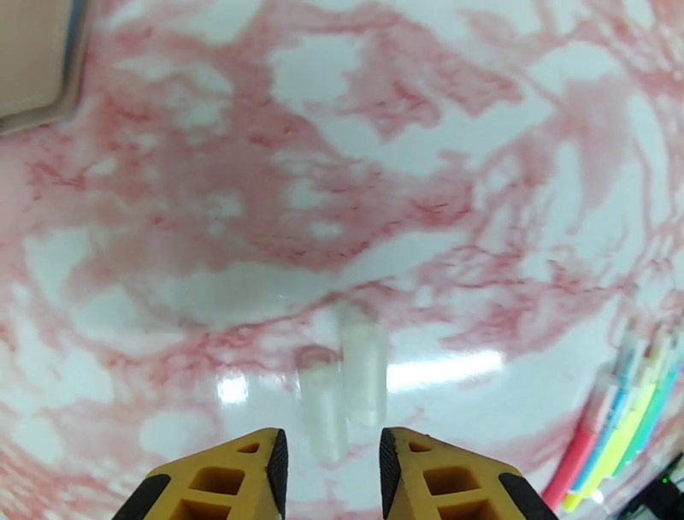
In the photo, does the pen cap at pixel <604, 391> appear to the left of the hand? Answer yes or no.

No

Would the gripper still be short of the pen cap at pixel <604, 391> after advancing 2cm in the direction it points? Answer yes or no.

Yes

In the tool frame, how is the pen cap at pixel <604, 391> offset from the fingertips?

15.8cm to the right; 5.4cm down; 4.6cm forward

